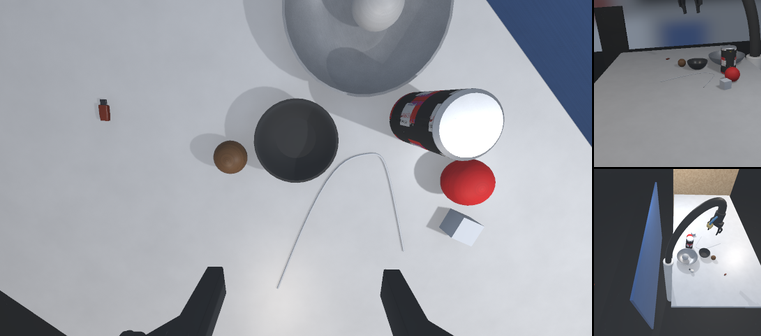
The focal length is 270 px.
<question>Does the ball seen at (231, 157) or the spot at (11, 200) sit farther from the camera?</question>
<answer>It's the spot at (11, 200).</answer>
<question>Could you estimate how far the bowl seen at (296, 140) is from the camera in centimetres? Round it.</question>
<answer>The camera is 37 cm from the bowl seen at (296, 140).</answer>
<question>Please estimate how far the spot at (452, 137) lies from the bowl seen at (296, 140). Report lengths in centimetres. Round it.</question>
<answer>Just about 18 cm.</answer>
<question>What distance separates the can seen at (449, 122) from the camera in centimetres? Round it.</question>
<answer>25 cm, roughly.</answer>
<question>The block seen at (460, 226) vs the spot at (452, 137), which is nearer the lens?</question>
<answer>Should be the spot at (452, 137).</answer>
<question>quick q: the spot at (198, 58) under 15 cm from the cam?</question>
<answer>no</answer>
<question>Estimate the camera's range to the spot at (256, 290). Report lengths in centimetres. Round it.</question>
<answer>It's roughly 43 cm from the lens.</answer>
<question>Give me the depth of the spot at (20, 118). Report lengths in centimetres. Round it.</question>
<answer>About 36 cm from the camera.</answer>
